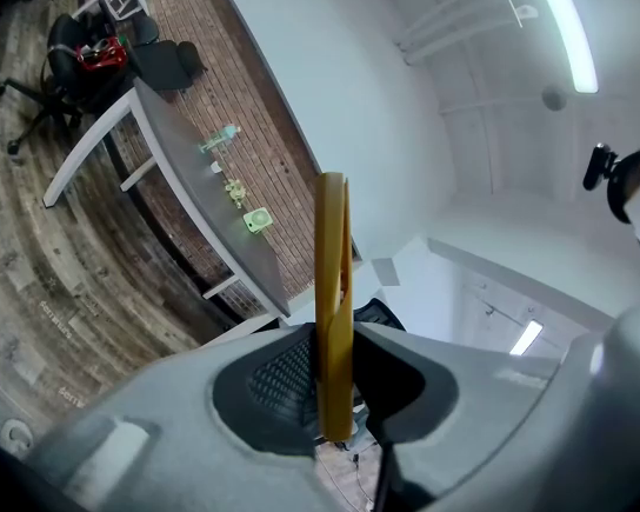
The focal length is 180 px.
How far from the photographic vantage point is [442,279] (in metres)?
2.365

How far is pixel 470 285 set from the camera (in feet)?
8.313

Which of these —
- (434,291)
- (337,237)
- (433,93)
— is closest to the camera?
(337,237)

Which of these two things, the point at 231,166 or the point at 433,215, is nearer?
the point at 231,166

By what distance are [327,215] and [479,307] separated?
4017 millimetres

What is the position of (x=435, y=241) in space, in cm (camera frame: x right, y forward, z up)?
(118.4, 159.4, 12.6)

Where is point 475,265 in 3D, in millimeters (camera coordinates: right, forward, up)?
(1402, 1271, -120)

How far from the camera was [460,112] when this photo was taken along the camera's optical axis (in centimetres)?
118.5

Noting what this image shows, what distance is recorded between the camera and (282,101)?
3.572 ft

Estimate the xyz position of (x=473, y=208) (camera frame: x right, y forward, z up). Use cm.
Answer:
(174.7, 155.3, 50.5)

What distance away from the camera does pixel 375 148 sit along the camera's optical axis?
4.385 ft

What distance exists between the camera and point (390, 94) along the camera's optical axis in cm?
115.7

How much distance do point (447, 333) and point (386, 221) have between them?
3478mm

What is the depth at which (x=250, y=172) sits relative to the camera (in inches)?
49.01

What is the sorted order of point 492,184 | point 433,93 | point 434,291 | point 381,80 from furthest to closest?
1. point 434,291
2. point 492,184
3. point 433,93
4. point 381,80

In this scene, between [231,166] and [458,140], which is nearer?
[231,166]

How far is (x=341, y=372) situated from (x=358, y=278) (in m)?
1.677

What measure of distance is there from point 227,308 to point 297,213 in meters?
1.120

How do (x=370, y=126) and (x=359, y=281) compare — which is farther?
(x=359, y=281)

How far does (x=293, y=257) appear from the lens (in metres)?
1.638

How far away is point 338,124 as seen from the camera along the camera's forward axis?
116.9 centimetres

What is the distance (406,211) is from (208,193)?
173.4cm

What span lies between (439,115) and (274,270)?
7.634 ft
